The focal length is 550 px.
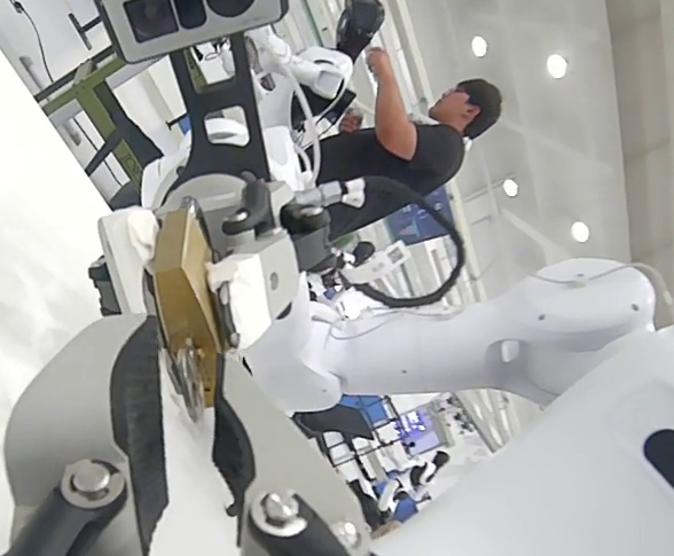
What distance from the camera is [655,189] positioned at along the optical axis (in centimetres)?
464.4

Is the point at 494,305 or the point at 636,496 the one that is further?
the point at 494,305

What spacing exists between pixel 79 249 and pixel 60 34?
3.728 m

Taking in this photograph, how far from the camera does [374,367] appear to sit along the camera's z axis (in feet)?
1.992

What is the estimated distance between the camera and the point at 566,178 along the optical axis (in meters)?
5.427

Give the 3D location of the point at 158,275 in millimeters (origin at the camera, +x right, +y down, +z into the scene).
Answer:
(-42, -1, 127)

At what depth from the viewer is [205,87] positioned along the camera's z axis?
10.09 inches

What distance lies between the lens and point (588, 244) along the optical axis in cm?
554.2

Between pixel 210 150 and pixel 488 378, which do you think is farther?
pixel 488 378

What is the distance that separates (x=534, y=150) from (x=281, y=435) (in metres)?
5.884

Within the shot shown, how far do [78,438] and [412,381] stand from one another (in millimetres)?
540

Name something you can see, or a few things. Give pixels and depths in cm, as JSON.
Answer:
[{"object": "brass padlock", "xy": [178, 274], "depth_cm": 12.7}, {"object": "key", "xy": [196, 396], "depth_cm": 13.7}]

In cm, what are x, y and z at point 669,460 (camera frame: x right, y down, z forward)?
(18.9, 10.4, 34.0)

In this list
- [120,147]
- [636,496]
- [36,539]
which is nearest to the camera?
[36,539]

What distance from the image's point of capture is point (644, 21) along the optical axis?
4094 mm

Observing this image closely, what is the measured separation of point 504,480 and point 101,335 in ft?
1.160

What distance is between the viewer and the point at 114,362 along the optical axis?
0.101 meters

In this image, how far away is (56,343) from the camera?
40.1 centimetres
